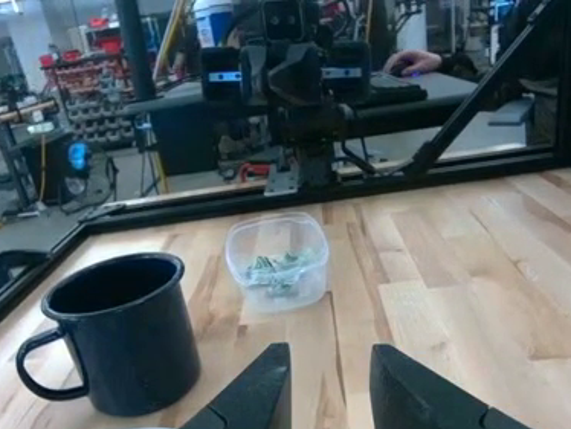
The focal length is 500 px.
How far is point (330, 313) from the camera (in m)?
0.359
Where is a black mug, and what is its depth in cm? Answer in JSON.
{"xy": [118, 330], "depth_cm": 27.3}
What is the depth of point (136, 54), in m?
0.884
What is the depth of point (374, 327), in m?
0.337
